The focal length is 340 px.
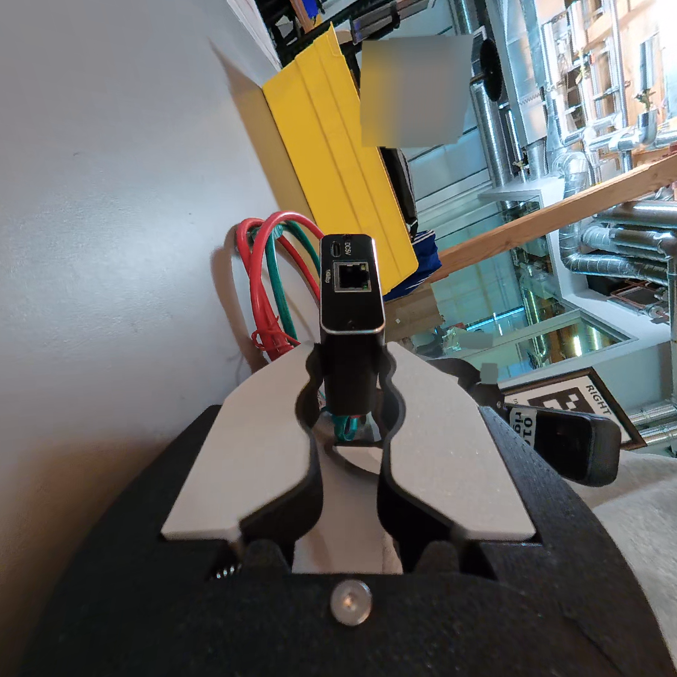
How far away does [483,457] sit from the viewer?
74 mm

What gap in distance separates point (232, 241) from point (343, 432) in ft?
0.439

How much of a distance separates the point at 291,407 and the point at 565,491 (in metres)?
0.065

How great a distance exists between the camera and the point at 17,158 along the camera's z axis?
0.110m

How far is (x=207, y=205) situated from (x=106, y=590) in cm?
19.4

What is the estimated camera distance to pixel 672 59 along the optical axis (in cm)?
205.2

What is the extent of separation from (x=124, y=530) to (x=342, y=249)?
106 mm

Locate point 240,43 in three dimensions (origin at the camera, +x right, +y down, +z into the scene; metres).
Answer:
(-0.111, -0.336, 0.435)

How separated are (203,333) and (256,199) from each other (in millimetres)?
166

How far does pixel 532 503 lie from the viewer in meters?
0.063

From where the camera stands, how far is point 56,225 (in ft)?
0.366

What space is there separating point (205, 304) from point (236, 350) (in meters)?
0.026

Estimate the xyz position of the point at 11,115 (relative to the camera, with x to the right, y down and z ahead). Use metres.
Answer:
(-0.096, -0.065, 0.113)

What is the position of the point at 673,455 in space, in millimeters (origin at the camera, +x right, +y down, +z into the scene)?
(2600, 916, 2463)

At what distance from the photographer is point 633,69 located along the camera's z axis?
3.289 meters

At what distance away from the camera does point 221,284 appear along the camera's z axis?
186 millimetres

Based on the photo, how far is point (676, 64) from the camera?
203.3 centimetres

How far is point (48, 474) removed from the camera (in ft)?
0.266
